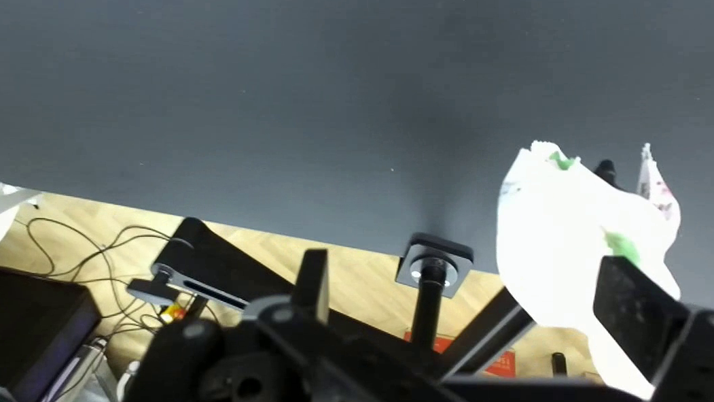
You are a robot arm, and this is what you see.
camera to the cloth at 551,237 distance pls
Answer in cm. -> 21.7
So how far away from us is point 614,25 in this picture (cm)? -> 38.5
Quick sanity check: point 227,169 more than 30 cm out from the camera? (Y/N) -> Y
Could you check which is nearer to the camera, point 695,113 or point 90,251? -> point 695,113
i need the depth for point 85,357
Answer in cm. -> 246.0
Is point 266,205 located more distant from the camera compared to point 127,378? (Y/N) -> N
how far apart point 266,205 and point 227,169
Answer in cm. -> 6.3
